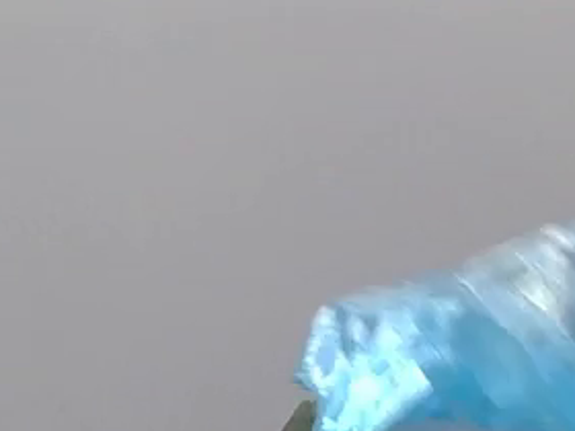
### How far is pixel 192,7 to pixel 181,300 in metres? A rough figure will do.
Around 0.15 meters

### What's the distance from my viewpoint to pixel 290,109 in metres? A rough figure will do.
Around 0.42 meters

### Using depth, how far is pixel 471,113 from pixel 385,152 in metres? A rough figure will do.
Around 0.05 meters

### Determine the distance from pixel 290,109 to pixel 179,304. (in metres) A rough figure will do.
Around 0.11 meters

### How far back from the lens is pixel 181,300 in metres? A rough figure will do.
Around 0.40 meters

